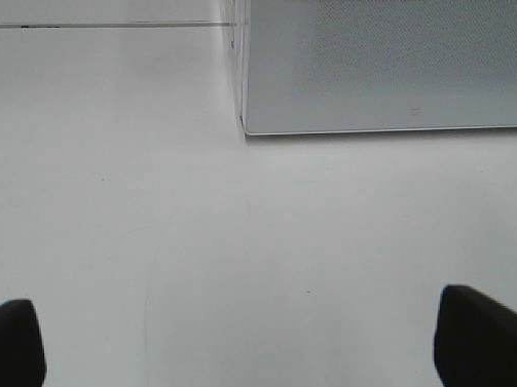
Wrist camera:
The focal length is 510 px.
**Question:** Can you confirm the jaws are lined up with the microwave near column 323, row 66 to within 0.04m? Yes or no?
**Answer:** no

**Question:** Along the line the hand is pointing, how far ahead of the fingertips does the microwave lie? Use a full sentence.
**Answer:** Moving straight along its axis, the tool tip reaches the level of the microwave after 0.405m.

